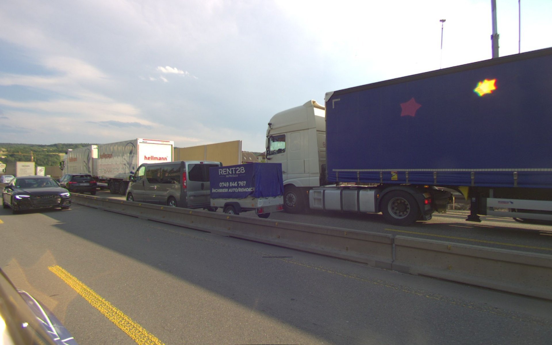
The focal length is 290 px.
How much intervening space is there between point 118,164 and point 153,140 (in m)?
3.85

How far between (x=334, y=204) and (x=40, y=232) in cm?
826

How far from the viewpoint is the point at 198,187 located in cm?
923

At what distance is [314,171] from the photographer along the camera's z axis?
31.9 ft

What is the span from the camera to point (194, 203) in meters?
9.15

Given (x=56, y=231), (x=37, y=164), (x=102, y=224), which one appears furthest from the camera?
(x=37, y=164)

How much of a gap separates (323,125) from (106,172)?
63.0ft

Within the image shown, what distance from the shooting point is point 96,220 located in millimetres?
9325

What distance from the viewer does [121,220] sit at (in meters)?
9.51

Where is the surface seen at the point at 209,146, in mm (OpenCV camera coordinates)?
(-6007, -2375, 27660)

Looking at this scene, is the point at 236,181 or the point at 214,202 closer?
the point at 236,181

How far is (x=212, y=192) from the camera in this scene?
967 cm

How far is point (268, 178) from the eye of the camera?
7.49 m

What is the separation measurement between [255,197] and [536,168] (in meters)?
6.33

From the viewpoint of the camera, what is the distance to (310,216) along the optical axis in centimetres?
968

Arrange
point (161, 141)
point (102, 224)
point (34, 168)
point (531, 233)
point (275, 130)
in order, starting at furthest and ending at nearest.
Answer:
point (34, 168) > point (161, 141) > point (275, 130) > point (102, 224) > point (531, 233)

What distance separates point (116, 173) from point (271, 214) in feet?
53.6

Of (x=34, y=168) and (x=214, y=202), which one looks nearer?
(x=214, y=202)

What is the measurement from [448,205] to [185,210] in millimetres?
7054

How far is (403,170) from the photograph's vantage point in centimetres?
780

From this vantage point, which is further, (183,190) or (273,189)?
(183,190)

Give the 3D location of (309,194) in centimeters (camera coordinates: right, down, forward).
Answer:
(126, 75, 966)

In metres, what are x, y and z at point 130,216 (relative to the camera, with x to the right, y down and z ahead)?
(-4.98, 1.56, 10.11)
